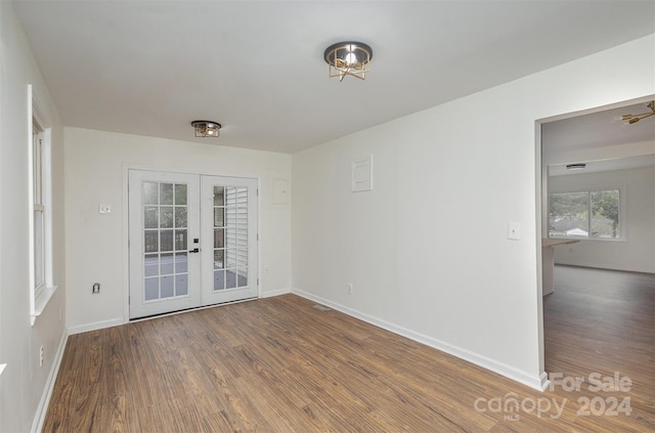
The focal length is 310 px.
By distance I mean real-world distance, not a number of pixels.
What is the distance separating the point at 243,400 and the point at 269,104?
8.15 ft

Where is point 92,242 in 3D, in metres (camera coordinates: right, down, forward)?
(-2.79, 0.30, 3.72)

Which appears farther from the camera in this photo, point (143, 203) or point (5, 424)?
point (143, 203)

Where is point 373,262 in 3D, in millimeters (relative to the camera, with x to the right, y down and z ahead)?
(550, 556, 3775)

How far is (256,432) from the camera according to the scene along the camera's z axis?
1.91 metres

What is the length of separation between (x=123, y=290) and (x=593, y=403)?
472 centimetres

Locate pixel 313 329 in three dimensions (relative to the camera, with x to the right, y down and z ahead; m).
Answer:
(-0.16, 1.30, 3.62)

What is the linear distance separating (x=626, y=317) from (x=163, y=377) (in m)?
5.22

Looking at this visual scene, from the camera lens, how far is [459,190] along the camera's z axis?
2.88 meters

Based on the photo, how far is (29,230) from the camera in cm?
188

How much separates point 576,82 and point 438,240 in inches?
62.8

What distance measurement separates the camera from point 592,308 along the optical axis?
4270 mm

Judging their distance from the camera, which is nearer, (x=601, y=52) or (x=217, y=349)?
(x=601, y=52)

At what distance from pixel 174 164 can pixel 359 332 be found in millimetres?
3237

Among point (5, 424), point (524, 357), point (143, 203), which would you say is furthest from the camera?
point (143, 203)

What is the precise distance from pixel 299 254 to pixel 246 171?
157 cm

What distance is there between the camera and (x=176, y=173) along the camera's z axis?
427cm

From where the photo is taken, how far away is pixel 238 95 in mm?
2740

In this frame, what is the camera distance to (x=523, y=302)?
8.05 feet

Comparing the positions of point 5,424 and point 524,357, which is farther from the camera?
point 524,357

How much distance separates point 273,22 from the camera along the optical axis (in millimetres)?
1710

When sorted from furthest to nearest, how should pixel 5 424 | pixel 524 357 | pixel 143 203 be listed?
pixel 143 203 → pixel 524 357 → pixel 5 424

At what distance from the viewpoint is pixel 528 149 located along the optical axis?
2.40m
